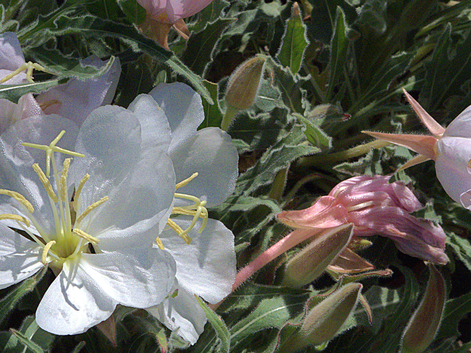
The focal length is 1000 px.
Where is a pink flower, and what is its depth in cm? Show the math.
Pixel: (365, 219)
Edge pixels: (240, 270), (439, 225)
Span in pixels = √((439 − 240)² + (270 − 225)²) = 204 px
Physical span ≈ 6.6 cm
Distance from the camera = focal length × physical span ÷ span in pixels = 1000 × 6.6 ÷ 204 = 32.4 cm
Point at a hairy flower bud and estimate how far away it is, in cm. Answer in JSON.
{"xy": [422, 322], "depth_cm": 33.6}
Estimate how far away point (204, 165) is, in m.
0.300
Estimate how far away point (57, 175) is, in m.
0.289
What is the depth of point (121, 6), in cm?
32.6
